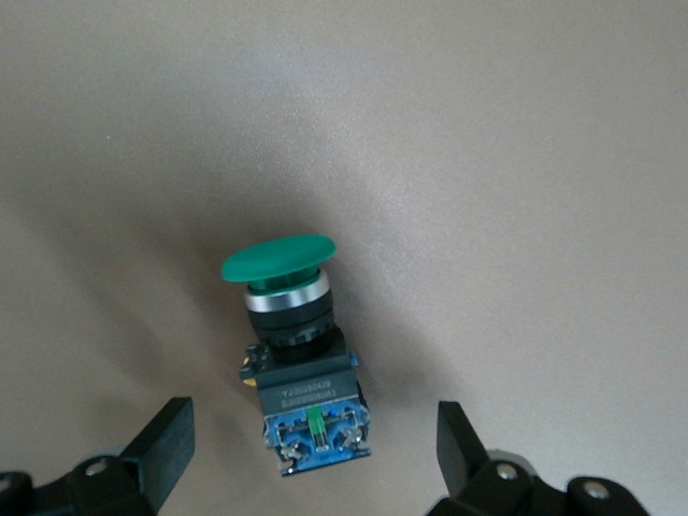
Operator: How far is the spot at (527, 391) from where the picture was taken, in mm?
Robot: About 180 mm
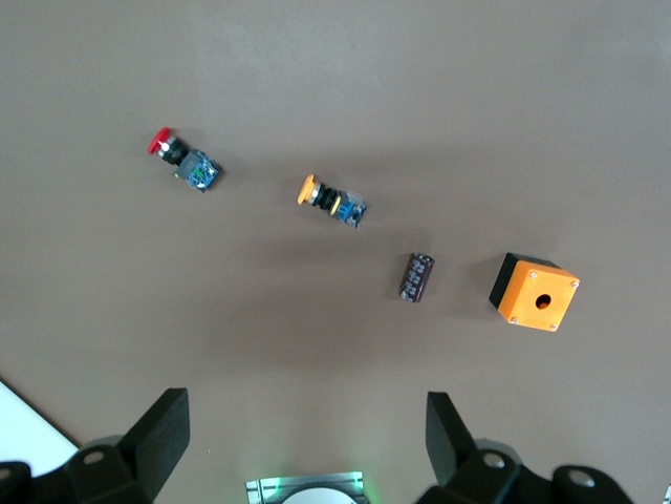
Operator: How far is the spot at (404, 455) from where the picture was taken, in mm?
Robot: About 684 mm
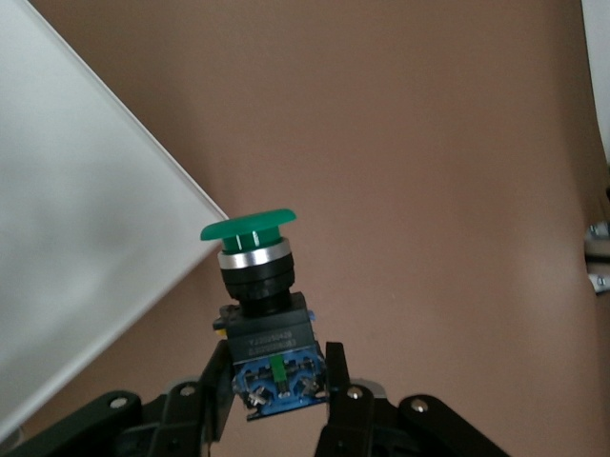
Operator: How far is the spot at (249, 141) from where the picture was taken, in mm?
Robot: About 332 mm
